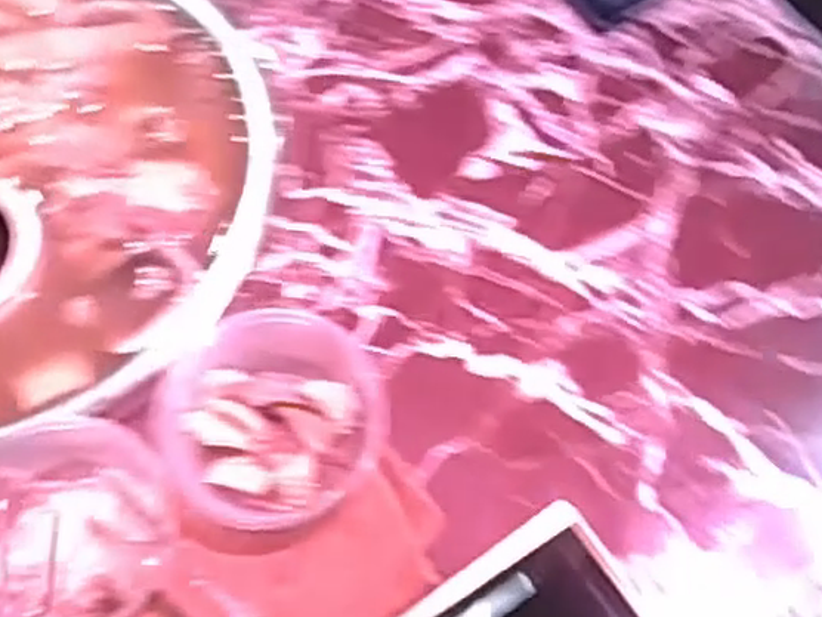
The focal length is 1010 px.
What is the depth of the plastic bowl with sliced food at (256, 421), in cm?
65.0
